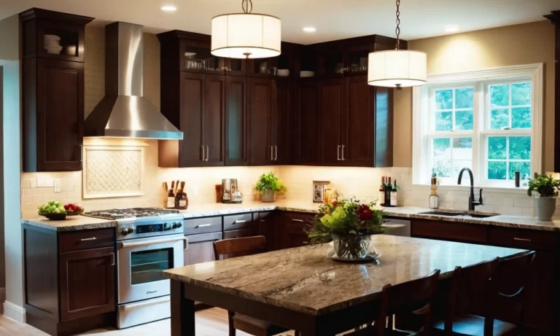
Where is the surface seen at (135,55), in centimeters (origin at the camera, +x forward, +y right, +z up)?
(584, -138, 108)

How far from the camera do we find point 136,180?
6129 mm

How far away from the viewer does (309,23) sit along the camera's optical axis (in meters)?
5.80

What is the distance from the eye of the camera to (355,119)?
6.52 metres

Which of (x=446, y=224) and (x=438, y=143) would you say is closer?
(x=446, y=224)

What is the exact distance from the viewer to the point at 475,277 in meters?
3.05

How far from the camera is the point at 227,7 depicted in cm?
512

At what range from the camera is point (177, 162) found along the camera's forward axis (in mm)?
6113

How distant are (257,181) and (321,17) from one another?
2404 mm

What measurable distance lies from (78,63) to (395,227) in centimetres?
324

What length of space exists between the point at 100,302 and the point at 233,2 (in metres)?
2.74

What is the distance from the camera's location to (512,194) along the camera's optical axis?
5.67m

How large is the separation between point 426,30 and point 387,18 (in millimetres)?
677

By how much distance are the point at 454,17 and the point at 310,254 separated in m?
2.83

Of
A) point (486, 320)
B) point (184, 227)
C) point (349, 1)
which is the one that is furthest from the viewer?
point (184, 227)

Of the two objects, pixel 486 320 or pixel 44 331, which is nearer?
pixel 486 320

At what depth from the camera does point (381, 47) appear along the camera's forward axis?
639 centimetres

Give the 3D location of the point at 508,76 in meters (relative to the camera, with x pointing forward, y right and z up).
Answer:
(5.79, 2.17, 0.87)

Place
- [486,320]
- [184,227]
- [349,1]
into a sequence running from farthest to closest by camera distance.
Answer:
[184,227] → [349,1] → [486,320]

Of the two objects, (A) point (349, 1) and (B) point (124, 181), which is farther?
(B) point (124, 181)

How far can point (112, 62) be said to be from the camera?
580cm

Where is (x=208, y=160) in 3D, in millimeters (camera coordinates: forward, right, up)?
(6371, -750, 76)

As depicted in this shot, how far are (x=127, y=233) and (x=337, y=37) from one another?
3002 mm
